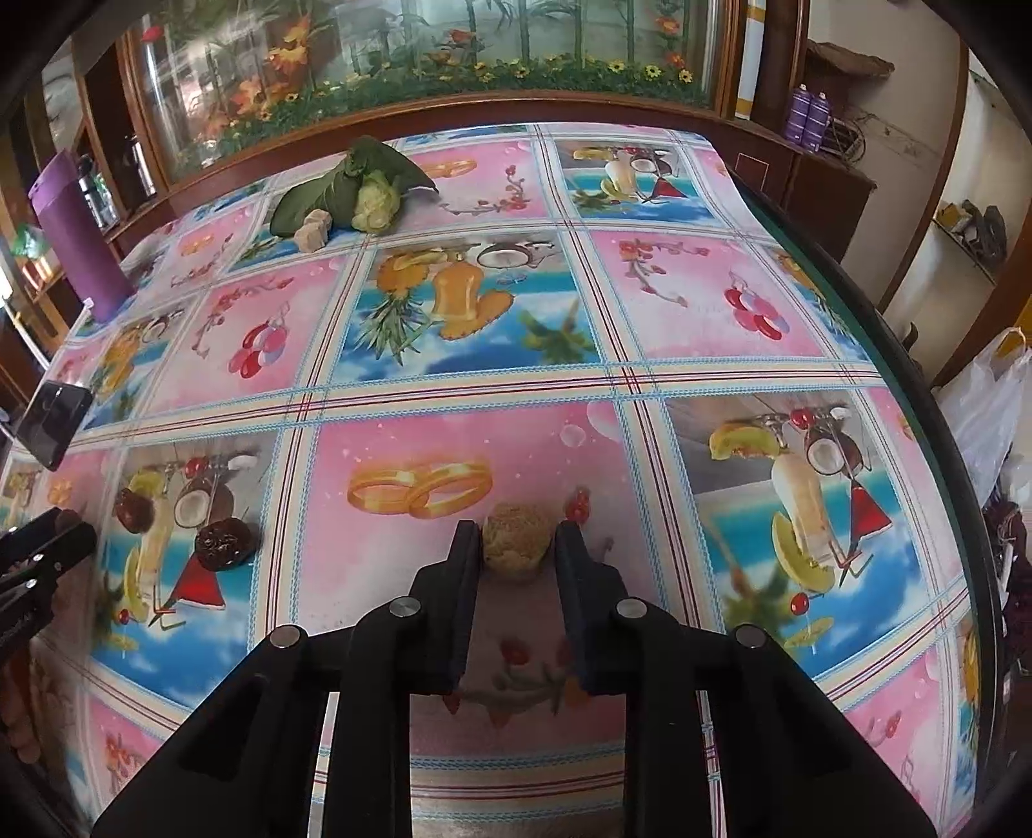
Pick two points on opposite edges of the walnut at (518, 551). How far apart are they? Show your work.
Actual size ≈ 2.3 cm
Opposite edges: (518, 504), (518, 577)
Size in the image = 577 - 504 = 73 px
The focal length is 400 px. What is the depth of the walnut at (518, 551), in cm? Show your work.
Distance = focal length × actual size / size in the image = 400 × 2.3 / 73 = 12.6 cm
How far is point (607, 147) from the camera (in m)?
0.297
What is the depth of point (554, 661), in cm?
10.7
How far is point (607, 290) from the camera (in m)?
0.207
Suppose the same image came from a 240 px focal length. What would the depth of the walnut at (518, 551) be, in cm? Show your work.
Distance = focal length × actual size / size in the image = 240 × 2.3 / 73 = 7.6 cm
